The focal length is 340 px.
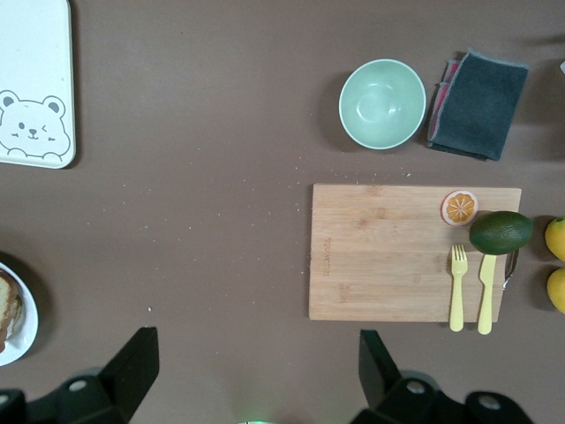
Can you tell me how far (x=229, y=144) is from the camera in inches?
21.15

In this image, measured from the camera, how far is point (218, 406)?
0.658 m

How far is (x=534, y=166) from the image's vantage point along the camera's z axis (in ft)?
1.752

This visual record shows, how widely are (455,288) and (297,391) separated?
345 mm

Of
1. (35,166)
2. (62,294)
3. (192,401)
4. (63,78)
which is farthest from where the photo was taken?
(192,401)

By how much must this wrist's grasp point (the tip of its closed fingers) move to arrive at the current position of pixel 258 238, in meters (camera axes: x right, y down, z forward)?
(-0.033, -0.017, 0.410)

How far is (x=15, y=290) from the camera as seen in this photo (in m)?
0.567

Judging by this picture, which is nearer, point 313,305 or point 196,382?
point 313,305

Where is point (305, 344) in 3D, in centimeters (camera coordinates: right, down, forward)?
(3.9, 23.7, 62.0)

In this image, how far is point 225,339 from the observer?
622 mm

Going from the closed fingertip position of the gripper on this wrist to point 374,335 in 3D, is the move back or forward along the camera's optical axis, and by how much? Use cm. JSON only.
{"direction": "back", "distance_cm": 2.3}

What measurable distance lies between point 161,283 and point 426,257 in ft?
1.493

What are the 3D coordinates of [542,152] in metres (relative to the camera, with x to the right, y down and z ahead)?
(0.403, -0.096, 0.529)

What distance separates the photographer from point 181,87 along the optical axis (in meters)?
0.518

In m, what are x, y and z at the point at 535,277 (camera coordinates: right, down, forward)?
(0.429, 0.110, 0.579)

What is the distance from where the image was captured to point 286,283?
23.31 inches

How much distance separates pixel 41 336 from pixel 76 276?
147 millimetres

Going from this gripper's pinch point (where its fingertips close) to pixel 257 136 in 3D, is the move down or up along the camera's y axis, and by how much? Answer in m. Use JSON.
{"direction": "up", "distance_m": 0.180}

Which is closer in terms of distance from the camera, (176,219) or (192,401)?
(176,219)

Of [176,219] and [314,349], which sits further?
[314,349]

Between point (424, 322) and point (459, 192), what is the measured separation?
0.240 metres

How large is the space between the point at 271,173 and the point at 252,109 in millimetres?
103

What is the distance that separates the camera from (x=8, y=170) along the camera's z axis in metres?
0.556

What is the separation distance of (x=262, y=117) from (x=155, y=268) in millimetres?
317

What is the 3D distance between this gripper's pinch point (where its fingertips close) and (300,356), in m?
0.507

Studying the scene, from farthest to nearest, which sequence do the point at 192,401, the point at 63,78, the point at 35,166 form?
the point at 192,401 > the point at 35,166 > the point at 63,78

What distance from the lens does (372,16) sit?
48.9 cm
